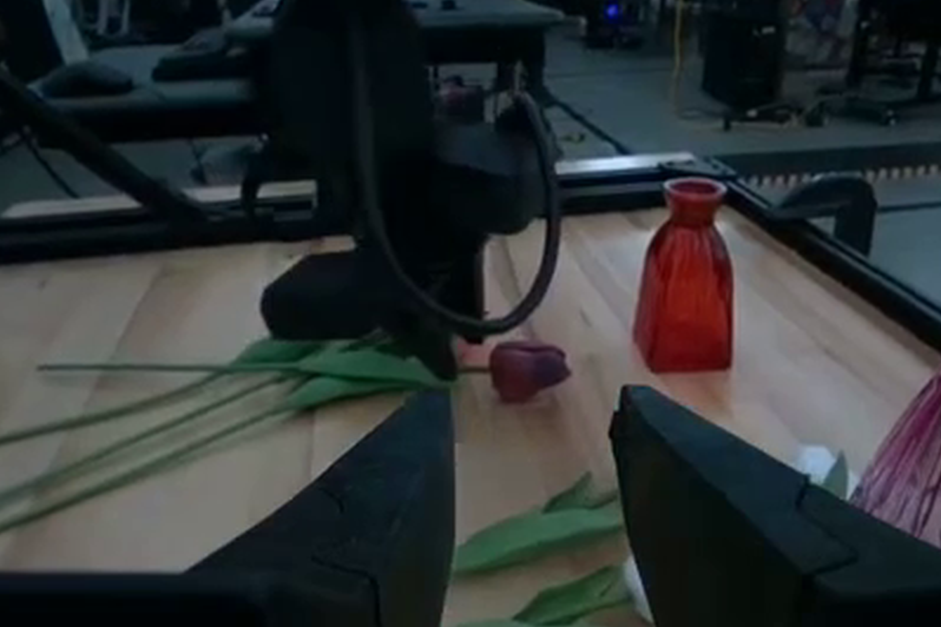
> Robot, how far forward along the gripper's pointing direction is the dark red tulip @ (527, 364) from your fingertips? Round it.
30 cm
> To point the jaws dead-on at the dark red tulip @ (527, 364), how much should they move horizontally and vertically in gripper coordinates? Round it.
right 2 cm, down 14 cm
